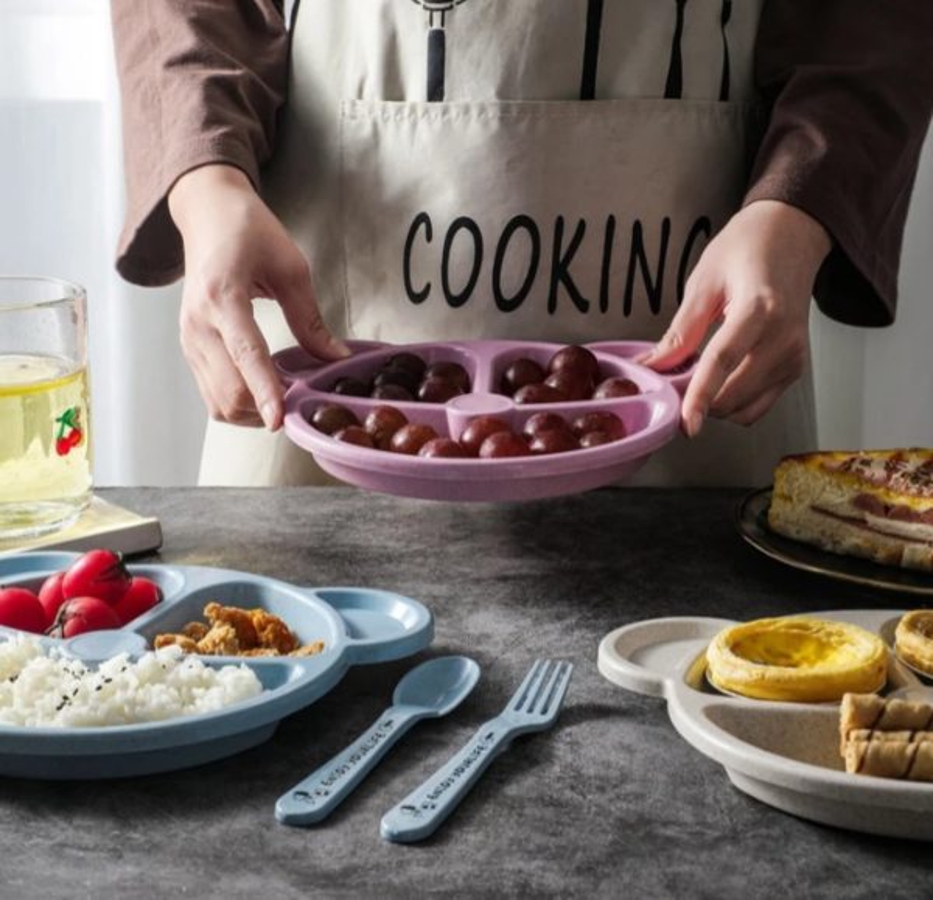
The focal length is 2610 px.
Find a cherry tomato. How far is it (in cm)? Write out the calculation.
Position in the image: (83, 617)
Edge pixels: (52, 624), (115, 611)
Apparent span = √((115 − 52)² + (624 − 611)²) = 64 px
Actual span ≈ 3.0 cm
Depth = focal length × actual span / apparent span = 2610 × 3.0 / 64 = 122.3 cm
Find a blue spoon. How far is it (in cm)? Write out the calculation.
Position in the image: (380, 737)
Edge pixels: (285, 823), (468, 658)
Apparent span = √((468 − 285)² + (823 − 658)²) = 246 px
Actual span ≈ 10.6 cm
Depth = focal length × actual span / apparent span = 2610 × 10.6 / 246 = 112.5 cm
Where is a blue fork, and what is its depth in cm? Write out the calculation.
Position in the image: (479, 753)
Edge pixels: (387, 840), (571, 664)
Apparent span = √((571 − 387)² + (840 − 664)²) = 255 px
Actual span ≈ 10.7 cm
Depth = focal length × actual span / apparent span = 2610 × 10.7 / 255 = 109.5 cm
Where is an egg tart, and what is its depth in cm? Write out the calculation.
Position in the image: (796, 659)
Edge pixels: (706, 658), (887, 661)
Apparent span = √((887 − 706)² + (661 − 658)²) = 181 px
Actual span ≈ 7.9 cm
Depth = focal length × actual span / apparent span = 2610 × 7.9 / 181 = 113.9 cm
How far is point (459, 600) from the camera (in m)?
1.309
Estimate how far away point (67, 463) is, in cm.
139.3
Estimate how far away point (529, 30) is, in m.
1.556
